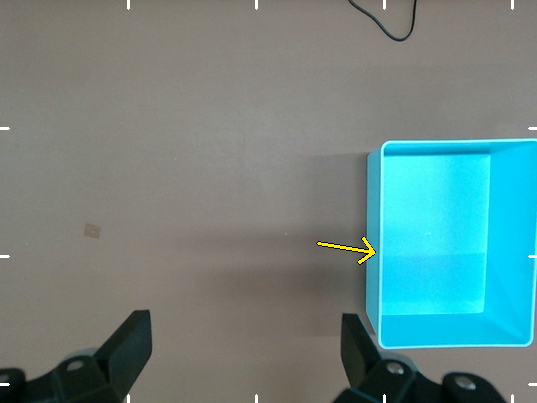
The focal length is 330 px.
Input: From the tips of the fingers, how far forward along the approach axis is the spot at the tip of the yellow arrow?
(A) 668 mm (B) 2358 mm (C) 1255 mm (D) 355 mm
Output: (D) 355 mm
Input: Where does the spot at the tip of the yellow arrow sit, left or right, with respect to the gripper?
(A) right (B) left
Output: (A) right
